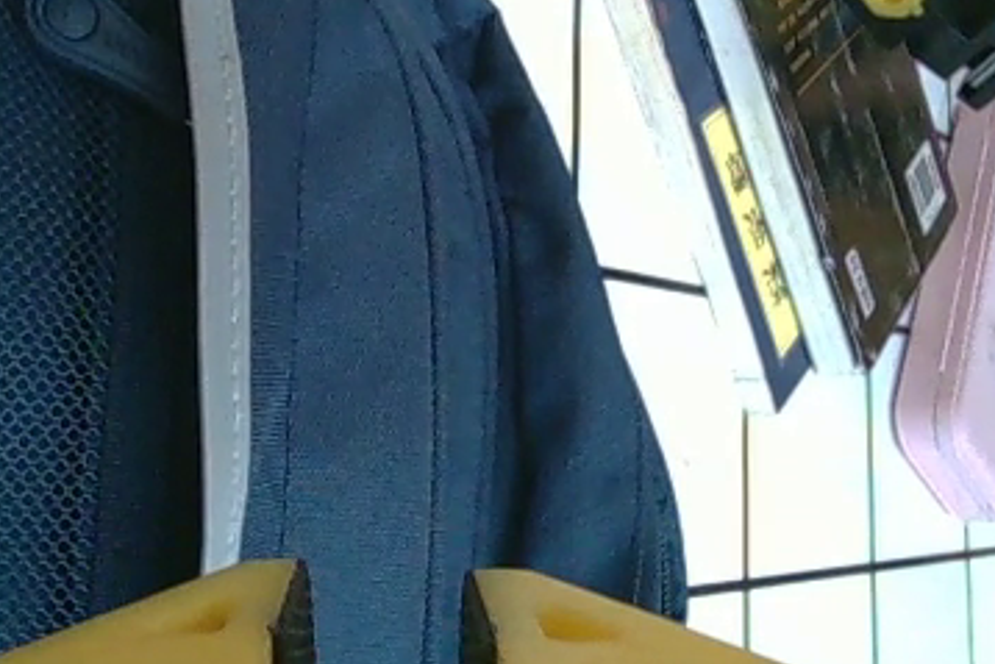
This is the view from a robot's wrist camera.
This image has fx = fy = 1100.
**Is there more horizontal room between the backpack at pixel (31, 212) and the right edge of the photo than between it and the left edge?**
yes

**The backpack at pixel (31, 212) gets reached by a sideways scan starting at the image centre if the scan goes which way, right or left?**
left

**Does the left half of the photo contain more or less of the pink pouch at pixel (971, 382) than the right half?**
less

